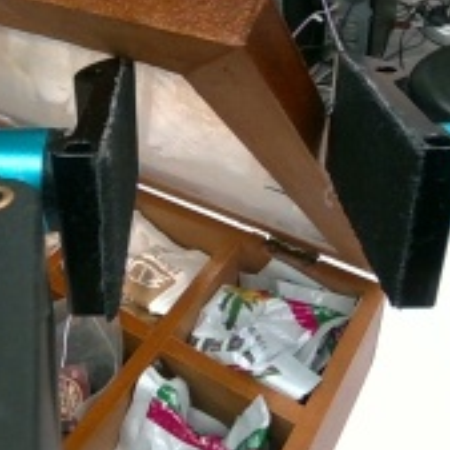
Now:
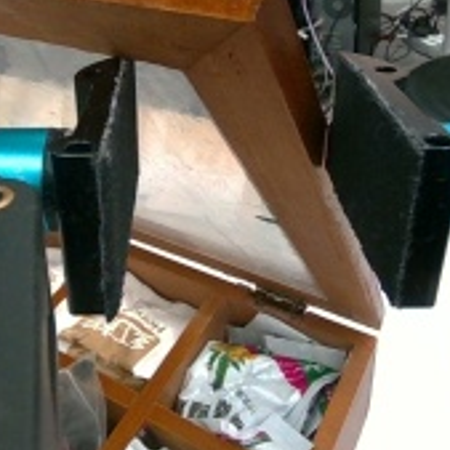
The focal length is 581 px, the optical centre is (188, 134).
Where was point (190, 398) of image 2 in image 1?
[203, 334]
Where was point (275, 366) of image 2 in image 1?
[287, 308]
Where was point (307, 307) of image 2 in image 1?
[320, 256]
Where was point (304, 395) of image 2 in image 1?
[314, 335]
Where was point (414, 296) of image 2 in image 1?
on the gripper
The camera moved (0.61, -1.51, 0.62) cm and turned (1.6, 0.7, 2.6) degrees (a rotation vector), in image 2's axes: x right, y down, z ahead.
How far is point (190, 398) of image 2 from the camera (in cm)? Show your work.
Same point in image 1: (203, 334)
Lens distortion: small
Corrected for the turn = (203, 334) rotated by (-1.6, -0.7, -2.6) degrees = (206, 352)
Shift in y = 352 - 398 = -46 px
Pixels from centre = 352 - 134 = 218 px
Depth = (focal length × move down - pixels from centre × move ahead) / shift = (581 × (-1.51) - 218 × 0.62) / (-46) = (-877.31 - 135.16) / (-46) = -1012.47 / (-46) = 22.0 cm
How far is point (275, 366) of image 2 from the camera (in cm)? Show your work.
Same point in image 1: (287, 308)
Lens distortion: small
Corrected for the turn = (287, 308) rotated by (-1.6, -0.7, -2.6) degrees = (289, 321)
Shift in y = 321 - 366 = -45 px
Pixels from centre = 321 - 134 = 187 px
Depth = (focal length × move down - pixels from centre × move ahead) / shift = (581 × (-1.51) - 187 × 0.62) / (-45) = (-877.31 - 115.94) / (-45) = -993.25 / (-45) = 22.1 cm
